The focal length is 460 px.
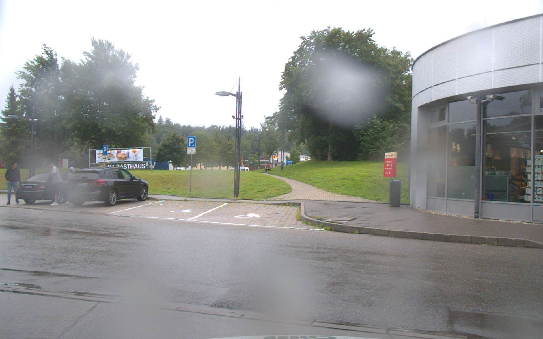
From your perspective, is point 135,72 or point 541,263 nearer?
point 541,263

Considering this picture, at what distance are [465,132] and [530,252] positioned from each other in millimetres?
10961

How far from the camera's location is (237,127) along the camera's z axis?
23.2 metres

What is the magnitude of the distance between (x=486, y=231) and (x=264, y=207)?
9.91 m

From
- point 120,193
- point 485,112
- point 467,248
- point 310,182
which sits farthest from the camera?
point 310,182

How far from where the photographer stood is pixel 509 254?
8583 mm

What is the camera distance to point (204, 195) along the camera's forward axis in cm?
2440

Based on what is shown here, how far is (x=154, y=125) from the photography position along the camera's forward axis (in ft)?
181

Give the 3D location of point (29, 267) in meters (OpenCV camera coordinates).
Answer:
(-3.84, 1.49, 7.10)

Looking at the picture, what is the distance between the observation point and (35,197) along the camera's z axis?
68.2ft

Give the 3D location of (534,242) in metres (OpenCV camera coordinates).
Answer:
(5.33, 1.49, 9.43)

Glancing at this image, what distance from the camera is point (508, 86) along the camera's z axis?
13005 mm

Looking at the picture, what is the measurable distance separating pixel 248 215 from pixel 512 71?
360 inches

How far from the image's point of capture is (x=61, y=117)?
5729 cm

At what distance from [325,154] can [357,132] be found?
26.9 ft

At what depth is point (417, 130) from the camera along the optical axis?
1693 cm

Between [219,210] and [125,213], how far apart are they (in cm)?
345

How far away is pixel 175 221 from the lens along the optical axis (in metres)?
14.0

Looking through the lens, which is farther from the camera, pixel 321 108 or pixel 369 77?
pixel 321 108

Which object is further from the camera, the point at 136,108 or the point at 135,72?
the point at 135,72

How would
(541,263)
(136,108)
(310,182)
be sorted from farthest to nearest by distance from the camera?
(136,108), (310,182), (541,263)

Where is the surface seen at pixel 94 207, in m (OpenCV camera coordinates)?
(-7.76, 1.68, 19.57)

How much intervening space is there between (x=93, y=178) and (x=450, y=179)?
14273mm
